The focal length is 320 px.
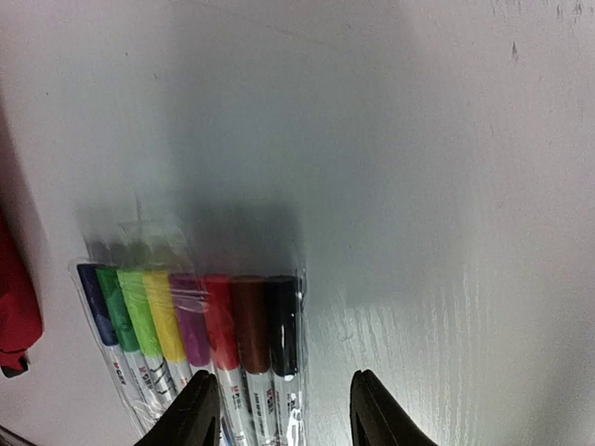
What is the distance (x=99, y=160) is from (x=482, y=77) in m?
0.152

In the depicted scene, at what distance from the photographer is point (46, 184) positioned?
5.03 inches

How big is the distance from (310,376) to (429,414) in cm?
6.6

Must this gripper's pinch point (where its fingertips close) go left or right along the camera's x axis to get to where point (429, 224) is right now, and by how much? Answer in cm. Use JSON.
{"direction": "right", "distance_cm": 4.6}

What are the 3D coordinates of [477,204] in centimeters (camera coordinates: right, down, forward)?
(6.6, -0.7, 10.0)

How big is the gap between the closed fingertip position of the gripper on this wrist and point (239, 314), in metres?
0.032

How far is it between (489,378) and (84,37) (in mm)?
241

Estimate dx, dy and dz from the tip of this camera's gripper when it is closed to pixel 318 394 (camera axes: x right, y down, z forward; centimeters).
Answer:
(1.0, 2.8, 4.0)

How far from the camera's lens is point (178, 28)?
3.89 inches

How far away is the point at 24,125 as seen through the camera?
0.121m

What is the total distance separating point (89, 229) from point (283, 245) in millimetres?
92

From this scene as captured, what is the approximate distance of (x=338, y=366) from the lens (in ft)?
0.418

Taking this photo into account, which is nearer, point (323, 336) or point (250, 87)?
point (250, 87)

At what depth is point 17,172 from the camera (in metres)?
0.130

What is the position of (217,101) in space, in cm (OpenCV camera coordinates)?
(-2.6, -4.3, 10.5)

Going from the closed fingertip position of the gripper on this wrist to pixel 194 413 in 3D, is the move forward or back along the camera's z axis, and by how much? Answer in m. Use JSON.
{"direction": "back", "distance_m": 0.022}

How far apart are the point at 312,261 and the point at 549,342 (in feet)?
0.397

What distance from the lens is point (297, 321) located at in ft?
0.404

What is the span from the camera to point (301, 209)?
111 mm

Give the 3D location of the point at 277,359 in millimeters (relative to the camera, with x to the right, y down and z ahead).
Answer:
(-5, 51, 113)

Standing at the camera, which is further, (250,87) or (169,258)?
(169,258)

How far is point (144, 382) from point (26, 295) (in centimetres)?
9.2

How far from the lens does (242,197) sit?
113 mm

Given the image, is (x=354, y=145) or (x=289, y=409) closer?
(x=354, y=145)

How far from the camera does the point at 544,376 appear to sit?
0.114m
